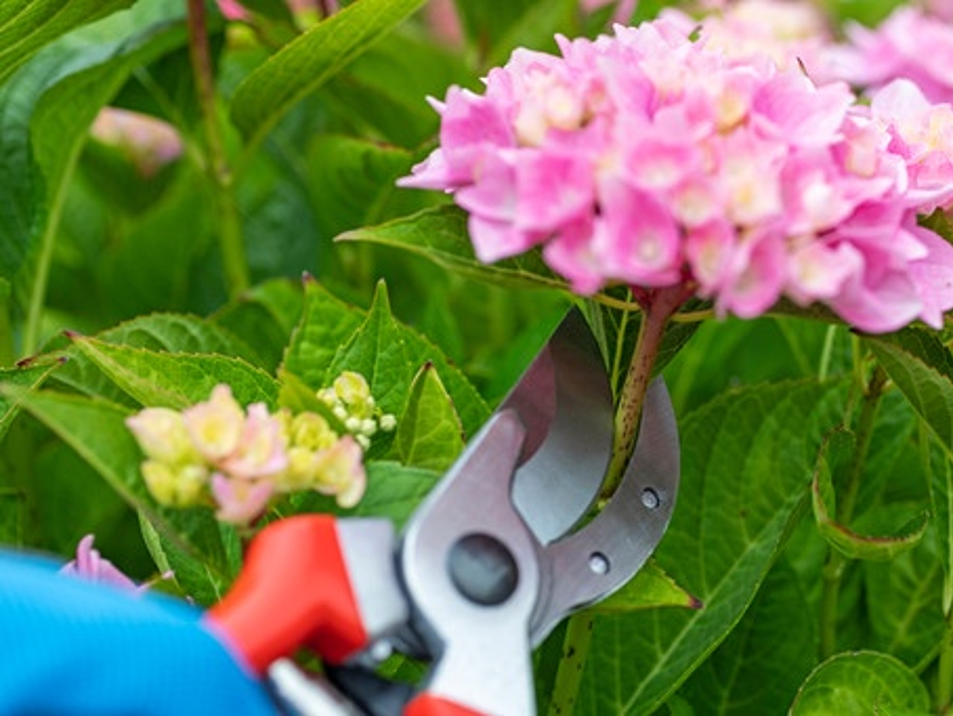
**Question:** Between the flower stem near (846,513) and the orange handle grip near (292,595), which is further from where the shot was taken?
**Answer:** The flower stem.

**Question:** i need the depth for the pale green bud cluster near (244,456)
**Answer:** Around 42.2 centimeters.

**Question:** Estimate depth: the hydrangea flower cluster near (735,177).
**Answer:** Around 41.7 centimeters.

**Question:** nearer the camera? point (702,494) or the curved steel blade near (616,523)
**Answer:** The curved steel blade near (616,523).

